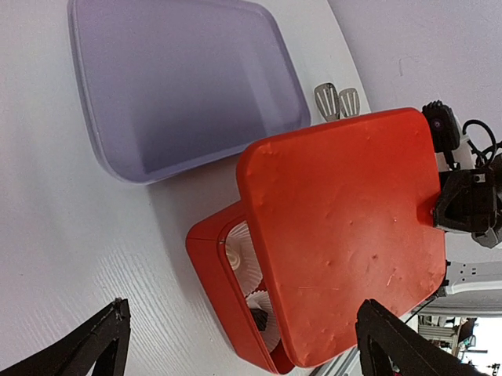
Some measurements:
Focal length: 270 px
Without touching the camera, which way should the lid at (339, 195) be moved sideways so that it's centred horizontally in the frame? left
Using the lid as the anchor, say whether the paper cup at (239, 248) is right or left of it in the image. left
